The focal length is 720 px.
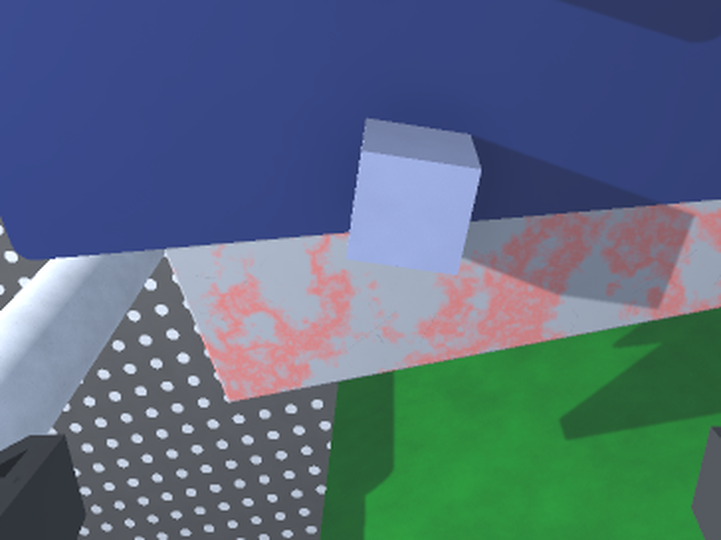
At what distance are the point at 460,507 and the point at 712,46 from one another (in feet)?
1.50

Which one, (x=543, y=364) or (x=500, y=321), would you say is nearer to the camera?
(x=500, y=321)

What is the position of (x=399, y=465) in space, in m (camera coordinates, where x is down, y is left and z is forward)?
(0.202, -0.040, 0.739)

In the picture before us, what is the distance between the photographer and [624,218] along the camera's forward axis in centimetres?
42.4

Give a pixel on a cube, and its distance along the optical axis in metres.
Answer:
(412, 196), 0.360 metres

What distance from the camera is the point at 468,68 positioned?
388mm

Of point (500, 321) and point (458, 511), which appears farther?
point (458, 511)

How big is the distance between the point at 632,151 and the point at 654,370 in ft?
1.42

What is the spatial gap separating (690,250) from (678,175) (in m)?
0.05

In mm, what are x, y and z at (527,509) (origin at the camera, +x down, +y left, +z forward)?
(217, -152, 644)

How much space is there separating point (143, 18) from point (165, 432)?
1.17m

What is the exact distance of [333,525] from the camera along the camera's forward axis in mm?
690

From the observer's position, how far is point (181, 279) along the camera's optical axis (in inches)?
17.96

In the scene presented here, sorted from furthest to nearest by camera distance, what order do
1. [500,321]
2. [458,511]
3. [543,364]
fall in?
[543,364]
[458,511]
[500,321]

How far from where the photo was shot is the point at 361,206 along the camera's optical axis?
1.193ft

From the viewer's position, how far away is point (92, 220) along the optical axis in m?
0.44

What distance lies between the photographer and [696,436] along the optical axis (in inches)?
26.27

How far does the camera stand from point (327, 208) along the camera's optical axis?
1.408ft
